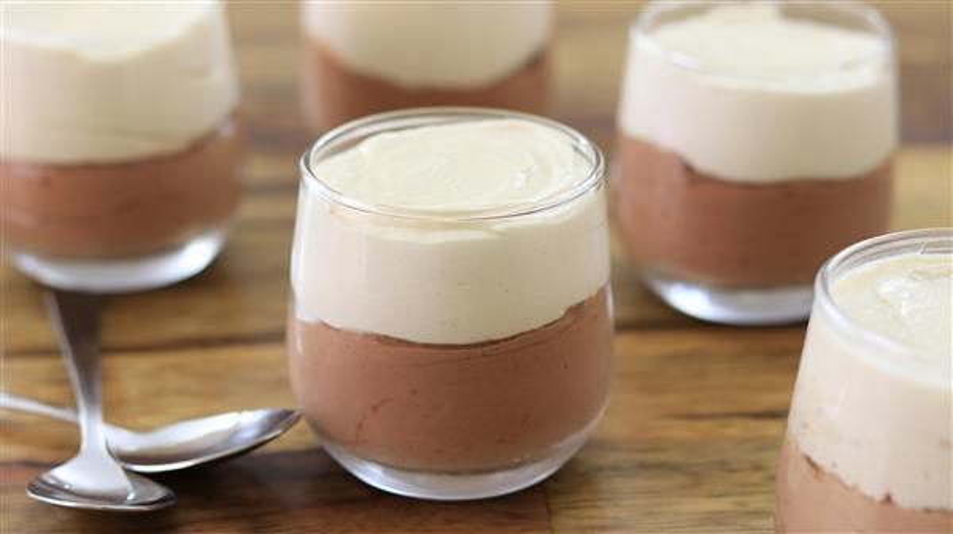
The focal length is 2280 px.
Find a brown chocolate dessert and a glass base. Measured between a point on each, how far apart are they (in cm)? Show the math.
Brown chocolate dessert: at (453, 391), depth ≈ 50.9 cm
Glass base: at (459, 482), depth ≈ 52.4 cm
Gap in the image plane ≈ 2.2 cm
Depth gap = 52.4 - 50.9 = 1.5 cm
Straight-line distance = √(gap in the image plane² + depth gap²) = √(2.2² + 1.5²) = 2.7 cm
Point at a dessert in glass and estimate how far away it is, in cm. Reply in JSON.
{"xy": [450, 299], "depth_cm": 50.1}
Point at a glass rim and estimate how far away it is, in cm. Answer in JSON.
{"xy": [451, 116], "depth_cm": 56.2}
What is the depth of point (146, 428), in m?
0.561
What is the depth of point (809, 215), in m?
0.603
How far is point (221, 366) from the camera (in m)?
0.590
